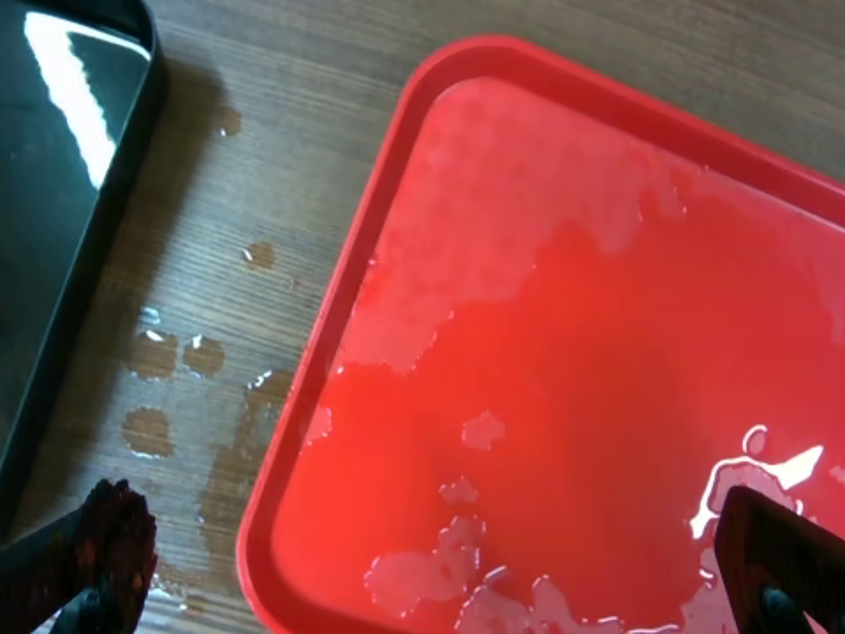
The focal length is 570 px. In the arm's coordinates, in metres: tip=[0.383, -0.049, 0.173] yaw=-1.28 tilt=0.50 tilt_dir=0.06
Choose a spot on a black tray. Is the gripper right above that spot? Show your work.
Black tray: at (20, 85)
Spot straight below the gripper: (384, 398)
Offset right in the image ≈ -0.166 m
Offset up in the image ≈ 0.140 m
Image right, in the arm's axes = (cos(yaw), sin(yaw)) = (cos(-1.28), sin(-1.28)) = (0.287, -0.958)
Image up, in the arm's axes = (-sin(yaw), cos(yaw)) = (0.958, 0.287)
Move = offset right * image right + offset up * image up = -0.166 * (0.287, -0.958) + 0.140 * (0.958, 0.287) = (0.086, 0.199) m
Target = tip + move = (0.383, -0.049) + (0.086, 0.199) = (0.469, 0.150) m
Distance to move = sqrt(0.086^2 + 0.199^2) = 0.217 m
Lined up (within 0.02 m)? 0.217 >= 0.02, so no
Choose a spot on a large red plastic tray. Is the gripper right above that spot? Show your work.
Large red plastic tray: at (641, 324)
Spot straight below the gripper: (384, 398)
Offset right in the image ≈ 0.130 m
Offset up in the image ≈ 0.037 m
Image right, in the arm's axes = (cos(yaw), sin(yaw)) = (cos(-1.28), sin(-1.28)) = (0.287, -0.958)
Image up, in the arm's axes = (-sin(yaw), cos(yaw)) = (0.958, 0.287)
Move = offset right * image right + offset up * image up = 0.130 * (0.287, -0.958) + 0.037 * (0.958, 0.287) = (0.073, -0.114) m
Target = tip + move = (0.383, -0.049) + (0.073, -0.114) = (0.456, -0.163) m
Distance to move = sqrt(0.073^2 + (-0.114)^2) = 0.135 m
Lined up (within 0.02 m)? 0.135 >= 0.02, so no
